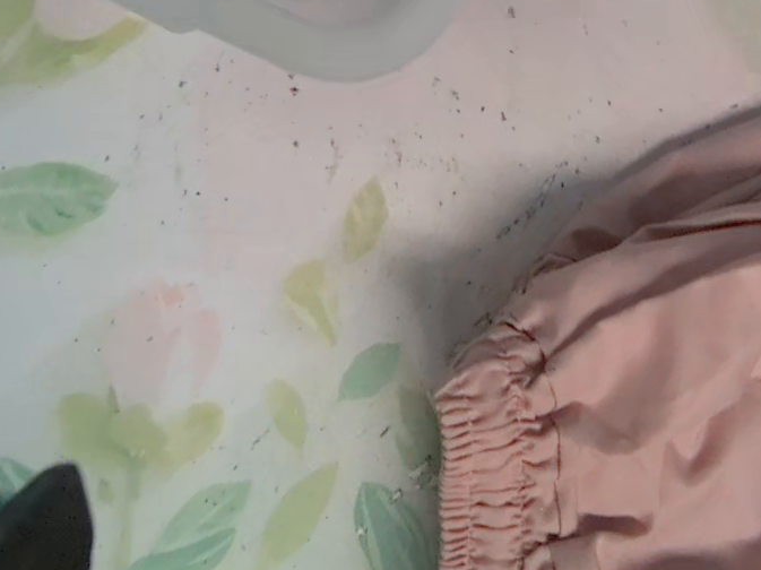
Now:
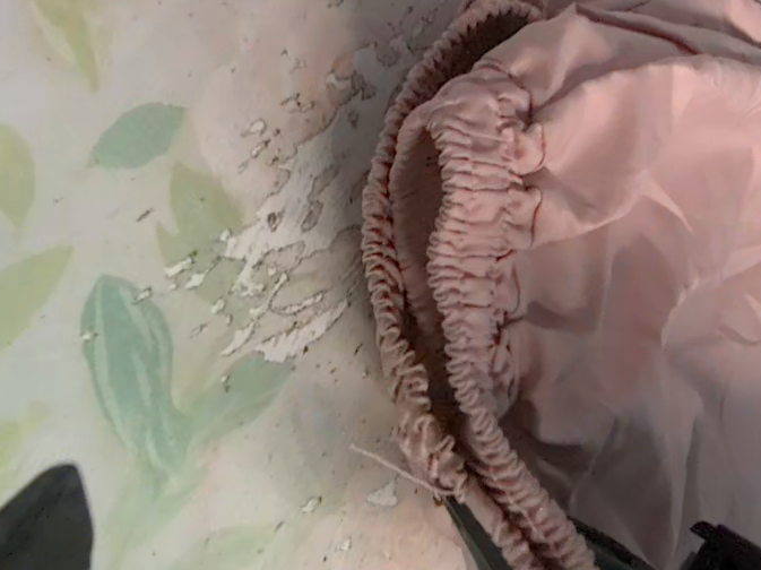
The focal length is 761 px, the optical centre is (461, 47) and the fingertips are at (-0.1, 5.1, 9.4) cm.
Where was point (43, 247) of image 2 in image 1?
[319, 464]
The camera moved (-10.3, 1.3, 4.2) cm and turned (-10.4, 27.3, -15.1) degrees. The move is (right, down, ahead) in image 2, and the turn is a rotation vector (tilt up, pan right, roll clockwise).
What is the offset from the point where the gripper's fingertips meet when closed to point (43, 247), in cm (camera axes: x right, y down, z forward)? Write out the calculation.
Same point in image 1: (319, 464)
Lens distortion: small
Without the rotation = (319, 464) rotated by (10.4, -27.3, 15.1) degrees = (-211, 271)
Disparity in x = -211 - 43 = -254 px
Pixels from centre = -211 - 461 = -672 px
Depth = (focal length * move right - pixels from centre * move ahead) / disparity = (761 * (-10.3) - (-672) * 4.2) / (-254) = (-7838.3 - (-2822.4)) / (-254) = -5015.9 / (-254) = 19.7 cm
Right of the camera ≈ -10.7 cm
Down from the camera ≈ 4.8 cm
Offset = (right, down, depth) - fingertips = (-10.7, 4.8, 19.7) - (-0.1, 5.1, 9.4) = (-10.6, -0.3, 10.3) cm
If I closed now, would that point be between the fingertips? no
